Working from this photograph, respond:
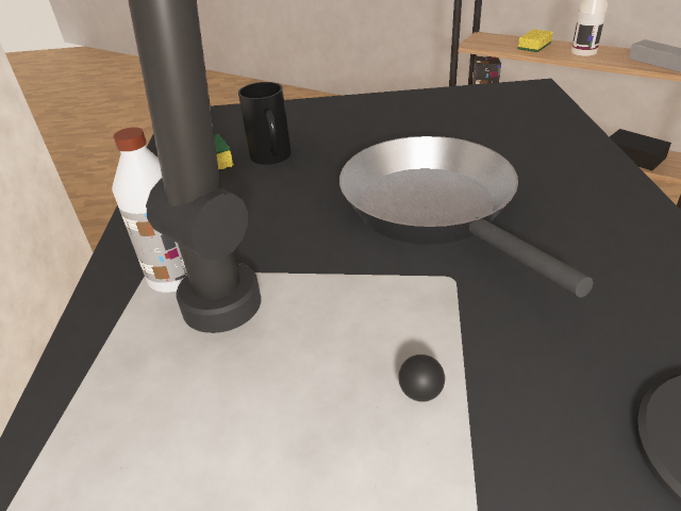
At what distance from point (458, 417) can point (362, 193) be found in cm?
39.2

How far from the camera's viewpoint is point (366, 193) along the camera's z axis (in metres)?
0.793

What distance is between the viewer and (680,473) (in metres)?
0.420

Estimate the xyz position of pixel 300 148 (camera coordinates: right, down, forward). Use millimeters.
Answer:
(-68, -183, 927)

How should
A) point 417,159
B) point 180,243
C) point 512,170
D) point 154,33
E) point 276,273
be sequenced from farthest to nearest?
point 417,159
point 512,170
point 276,273
point 180,243
point 154,33

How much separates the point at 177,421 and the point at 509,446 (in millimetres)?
300

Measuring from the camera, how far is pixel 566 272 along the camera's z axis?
53.1 centimetres

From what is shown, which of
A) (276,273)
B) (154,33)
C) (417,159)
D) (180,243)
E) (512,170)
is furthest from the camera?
(417,159)

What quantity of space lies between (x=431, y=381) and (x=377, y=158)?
16.92 inches

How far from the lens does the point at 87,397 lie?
53.5 centimetres

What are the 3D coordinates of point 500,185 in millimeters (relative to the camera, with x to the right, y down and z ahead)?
(222, -97, 753)

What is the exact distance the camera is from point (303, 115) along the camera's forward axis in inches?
40.65

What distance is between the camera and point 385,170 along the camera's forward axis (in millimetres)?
829

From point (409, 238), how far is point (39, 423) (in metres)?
0.449

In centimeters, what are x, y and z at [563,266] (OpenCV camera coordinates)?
(22.1, 1.1, 53.8)

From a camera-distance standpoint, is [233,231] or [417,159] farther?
[417,159]

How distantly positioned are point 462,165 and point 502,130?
168 mm

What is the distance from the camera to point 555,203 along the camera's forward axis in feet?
2.454

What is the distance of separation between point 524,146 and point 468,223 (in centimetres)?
30.3

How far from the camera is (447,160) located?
2.718 ft

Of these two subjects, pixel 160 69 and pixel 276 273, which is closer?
pixel 160 69

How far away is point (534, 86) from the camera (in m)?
1.069
